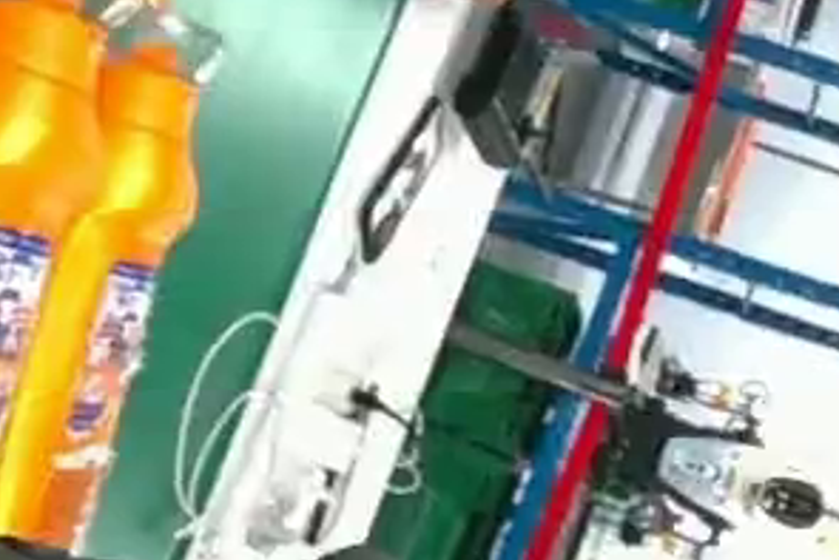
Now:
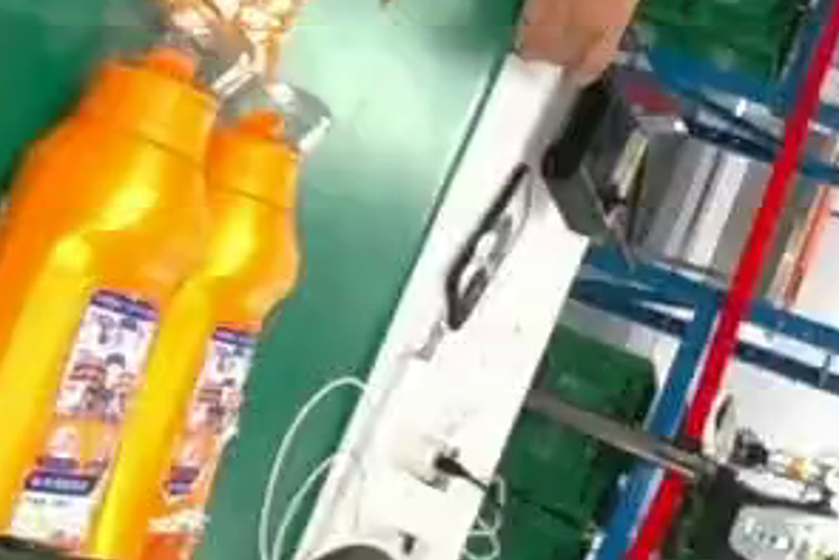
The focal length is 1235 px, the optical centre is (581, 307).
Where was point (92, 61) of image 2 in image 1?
out of view
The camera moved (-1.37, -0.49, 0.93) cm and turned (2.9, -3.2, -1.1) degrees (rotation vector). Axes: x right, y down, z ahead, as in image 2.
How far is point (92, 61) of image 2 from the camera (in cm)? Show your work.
Match in image 1: out of view, so can't triangulate
Depth ≈ 50.3 cm
